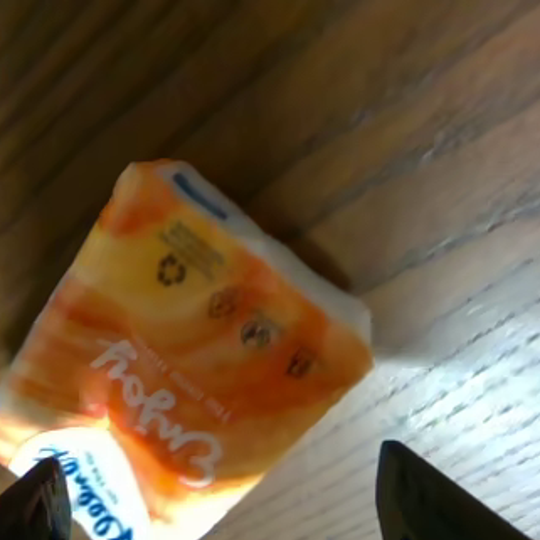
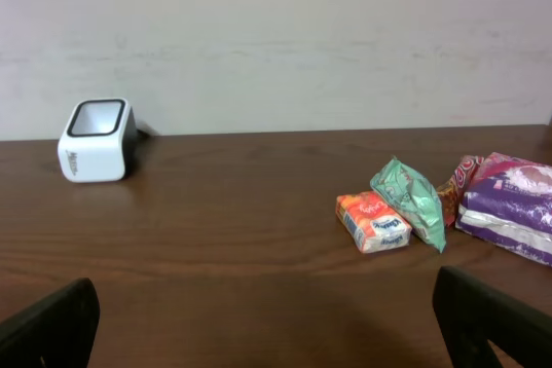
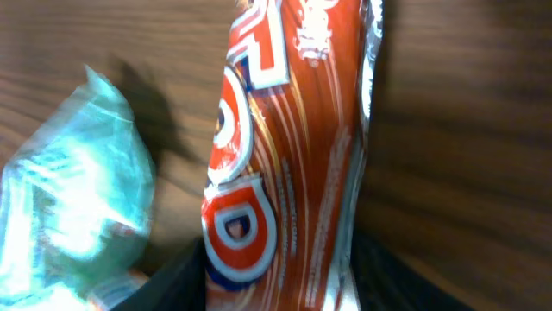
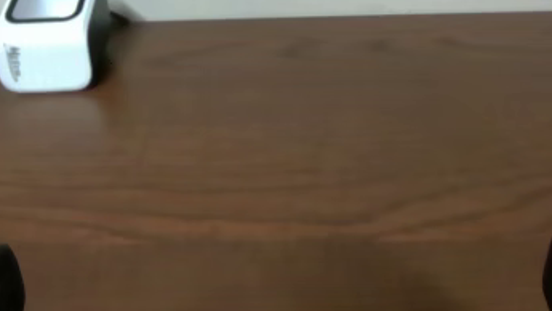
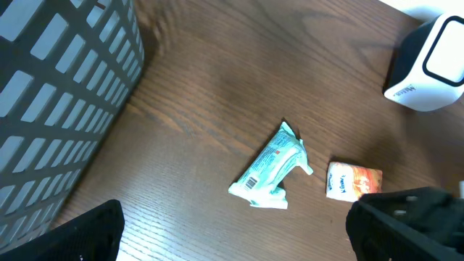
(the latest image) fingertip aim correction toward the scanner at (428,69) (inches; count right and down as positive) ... 10.8, -0.2
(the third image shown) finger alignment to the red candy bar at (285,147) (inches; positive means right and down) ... 0.1, -1.6
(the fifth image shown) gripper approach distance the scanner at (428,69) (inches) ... 10.3
